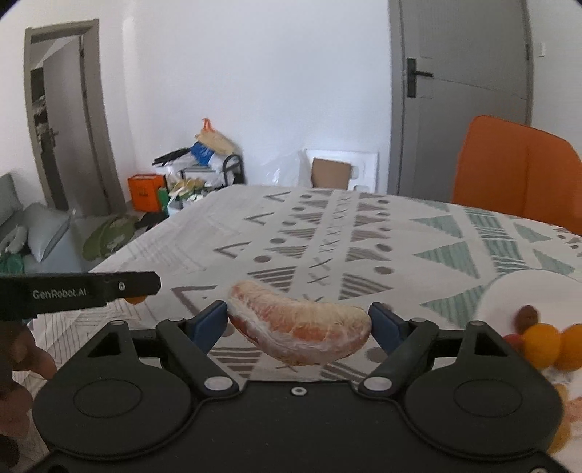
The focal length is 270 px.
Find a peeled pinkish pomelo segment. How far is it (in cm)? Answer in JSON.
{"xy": [299, 329], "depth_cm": 10.8}
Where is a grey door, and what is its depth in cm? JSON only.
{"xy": [462, 91], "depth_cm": 115.7}
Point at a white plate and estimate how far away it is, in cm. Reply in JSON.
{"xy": [509, 291], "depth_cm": 18.3}
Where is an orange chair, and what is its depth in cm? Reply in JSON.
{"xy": [509, 171], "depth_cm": 52.2}
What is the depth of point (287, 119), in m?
1.630
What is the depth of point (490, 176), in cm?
52.4
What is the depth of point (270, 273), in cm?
27.5
